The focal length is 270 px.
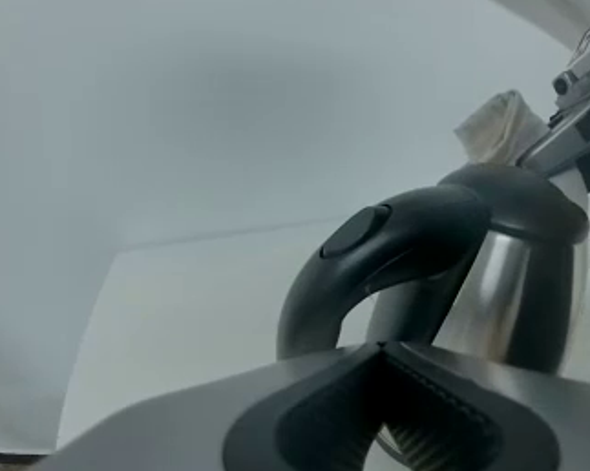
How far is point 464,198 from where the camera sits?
10.3 centimetres

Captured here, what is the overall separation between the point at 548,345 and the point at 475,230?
8.2 cm

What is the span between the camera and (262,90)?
0.428 m

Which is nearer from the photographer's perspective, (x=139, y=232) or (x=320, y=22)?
(x=320, y=22)

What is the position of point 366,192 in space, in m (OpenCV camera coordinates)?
(0.147, -0.091, 0.562)

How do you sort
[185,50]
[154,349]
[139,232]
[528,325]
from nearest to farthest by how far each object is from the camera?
[528,325], [154,349], [185,50], [139,232]

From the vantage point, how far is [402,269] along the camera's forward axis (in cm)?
10.4

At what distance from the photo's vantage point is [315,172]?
0.515 metres

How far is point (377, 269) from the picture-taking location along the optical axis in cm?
10.2

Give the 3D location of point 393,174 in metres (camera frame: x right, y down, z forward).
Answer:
(0.208, -0.134, 0.559)

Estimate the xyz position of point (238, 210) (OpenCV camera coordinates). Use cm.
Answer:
(-10.3, -4.3, 51.4)

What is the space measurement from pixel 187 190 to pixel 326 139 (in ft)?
0.843

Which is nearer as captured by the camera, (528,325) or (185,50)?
(528,325)

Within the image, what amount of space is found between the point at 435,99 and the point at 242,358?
1.932 feet

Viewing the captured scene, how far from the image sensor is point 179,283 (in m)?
0.411

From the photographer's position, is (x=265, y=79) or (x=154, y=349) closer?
(x=154, y=349)

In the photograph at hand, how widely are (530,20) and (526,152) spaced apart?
724 millimetres

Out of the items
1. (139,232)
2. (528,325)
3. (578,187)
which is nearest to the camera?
(528,325)

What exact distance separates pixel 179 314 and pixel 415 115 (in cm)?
54.6

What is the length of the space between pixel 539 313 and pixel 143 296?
441 mm

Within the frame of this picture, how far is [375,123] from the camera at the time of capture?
495mm

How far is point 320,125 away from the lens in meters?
0.476

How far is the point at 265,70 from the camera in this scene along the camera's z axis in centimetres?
41.4
